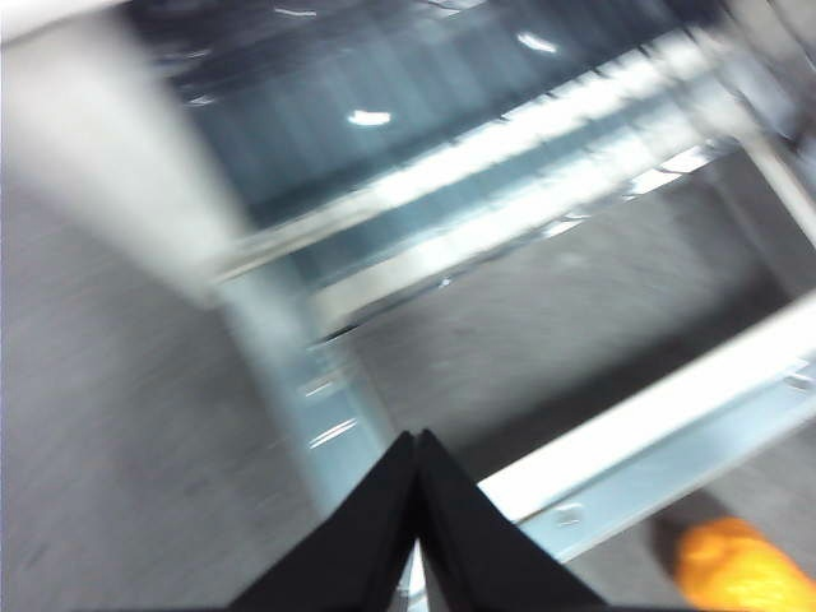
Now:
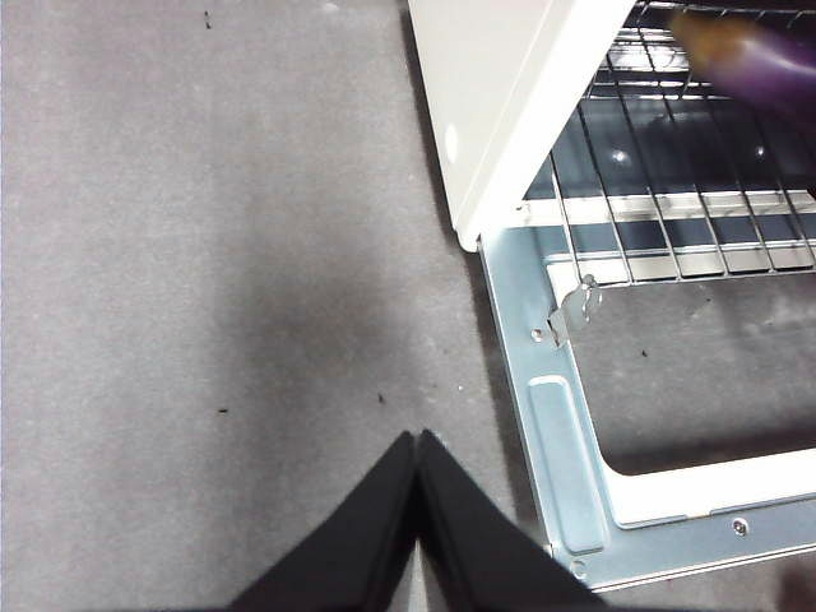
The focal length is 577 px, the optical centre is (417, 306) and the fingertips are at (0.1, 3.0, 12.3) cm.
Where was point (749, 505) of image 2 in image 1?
[577, 486]
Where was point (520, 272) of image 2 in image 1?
[276, 319]
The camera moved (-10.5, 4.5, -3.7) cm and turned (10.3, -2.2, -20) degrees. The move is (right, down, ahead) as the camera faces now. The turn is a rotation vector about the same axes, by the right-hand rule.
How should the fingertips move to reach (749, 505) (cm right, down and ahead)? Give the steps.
In image 1: (577, 486)
Lens distortion: small
Corrected for the turn = (577, 486) rotated by (-10.3, 2.2, 20) degrees = (518, 662)
Shift in x = 518 - 749 = -231 px
Pixels from centre = 518 - 417 = 101 px
Depth = (focal length · move right - pixels from centre · move ahead) / shift = (577 · (-10.5) - 101 · (-3.7)) / (-231) = (-6058.5 - (-373.7)) / (-231) = -5684.8 / (-231) = 24.6 cm
Right of the camera ≈ 14.0 cm
Down from the camera ≈ 8.4 cm
Offset = (right, down, depth) - fingertips = (14.0, 8.4, 24.6) - (0.1, 3.0, 12.3) = (13.9, 5.4, 12.3) cm
Between the fingers? no
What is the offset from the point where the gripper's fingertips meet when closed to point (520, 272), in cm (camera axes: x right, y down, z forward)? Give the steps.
In image 1: (276, 319)
Lens distortion: small
Corrected for the turn = (276, 319) rotated by (-10.3, 2.2, 20) degrees = (283, 376)
Shift in x = 283 - 520 = -237 px
Pixels from centre = 283 - 417 = -134 px
Depth = (focal length · move right - pixels from centre · move ahead) / shift = (577 · (-10.5) - (-134) · (-3.7)) / (-237) = (-6058.5 - 495.8) / (-237) = -6554.3 / (-237) = 27.7 cm
Right of the camera = (x - centre x) · depth / focal length = (520 - 417) · 27.7 / 577 = 4.9 cm
Down from the camera = (y - centre y) · depth / focal length = (272 - 306) · 27.7 / 577 = -1.6 cm
Offset = (right, down, depth) - fingertips = (4.9, -1.6, 27.7) - (0.1, 3.0, 12.3) = (4.8, -4.6, 15.4) cm
Between the fingers? no
